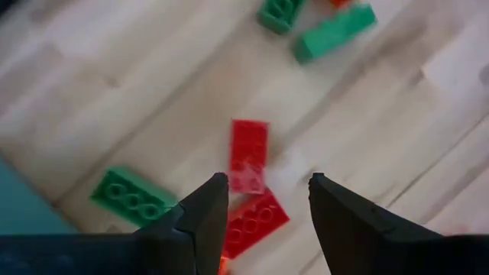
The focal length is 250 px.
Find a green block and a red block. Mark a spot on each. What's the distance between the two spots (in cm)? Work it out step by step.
Green block: pixel (125, 194), depth: about 20.3 cm
Red block: pixel (250, 155), depth: about 21.6 cm
Offset in the image plane: about 10.8 cm
Depth offset = 21.6 - 20.3 = 1.3 cm
Distance = sqrt(offset in the image plane^2 + depth offset^2) = sqrt(10.8^2 + 1.3^2) = 10.9 cm
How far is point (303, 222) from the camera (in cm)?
24.5
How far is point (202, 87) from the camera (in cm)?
22.3
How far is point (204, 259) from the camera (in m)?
0.069
